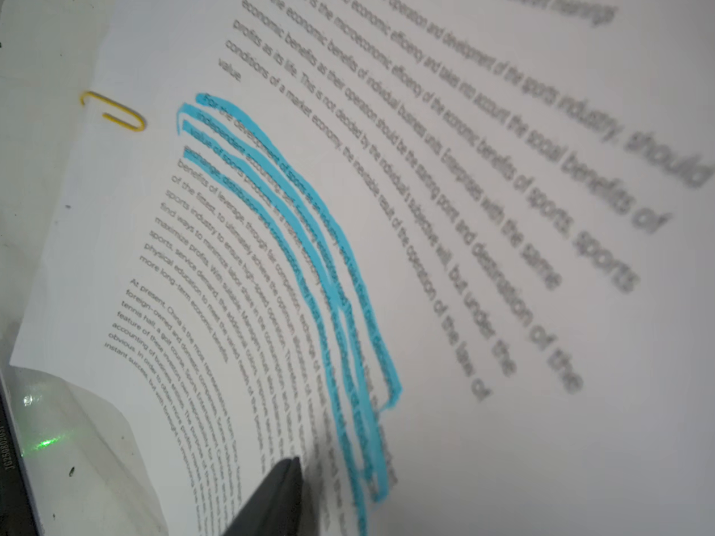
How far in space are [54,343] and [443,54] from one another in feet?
0.853

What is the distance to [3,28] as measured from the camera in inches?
12.74

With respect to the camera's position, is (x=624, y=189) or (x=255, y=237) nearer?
(x=624, y=189)

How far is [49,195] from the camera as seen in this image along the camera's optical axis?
253 mm

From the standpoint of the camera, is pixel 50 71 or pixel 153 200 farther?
pixel 50 71

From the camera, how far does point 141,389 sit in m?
0.178

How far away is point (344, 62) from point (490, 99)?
45mm

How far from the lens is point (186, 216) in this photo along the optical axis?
148mm

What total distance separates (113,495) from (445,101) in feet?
0.775

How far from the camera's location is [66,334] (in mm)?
224

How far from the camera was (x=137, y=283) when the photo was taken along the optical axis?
0.171m

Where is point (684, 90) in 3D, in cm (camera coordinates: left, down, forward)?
(-5.6, -2.9, 6.0)

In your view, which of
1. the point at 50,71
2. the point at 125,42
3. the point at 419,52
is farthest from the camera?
the point at 50,71

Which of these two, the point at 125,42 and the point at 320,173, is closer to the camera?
the point at 320,173

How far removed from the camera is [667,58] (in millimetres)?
62

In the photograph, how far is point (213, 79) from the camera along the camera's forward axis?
138mm

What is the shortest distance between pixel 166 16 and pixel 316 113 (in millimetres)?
95

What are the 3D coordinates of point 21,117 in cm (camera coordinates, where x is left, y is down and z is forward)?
(23.8, -10.1, 29.3)

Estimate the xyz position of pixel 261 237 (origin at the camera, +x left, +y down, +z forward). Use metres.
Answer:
(0.030, -0.009, 0.124)

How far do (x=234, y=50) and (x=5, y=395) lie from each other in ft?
1.042

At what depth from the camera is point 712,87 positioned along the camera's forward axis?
0.194 feet

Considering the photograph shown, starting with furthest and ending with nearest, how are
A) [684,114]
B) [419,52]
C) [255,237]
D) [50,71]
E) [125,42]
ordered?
[50,71], [125,42], [255,237], [419,52], [684,114]

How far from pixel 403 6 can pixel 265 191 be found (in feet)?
0.205
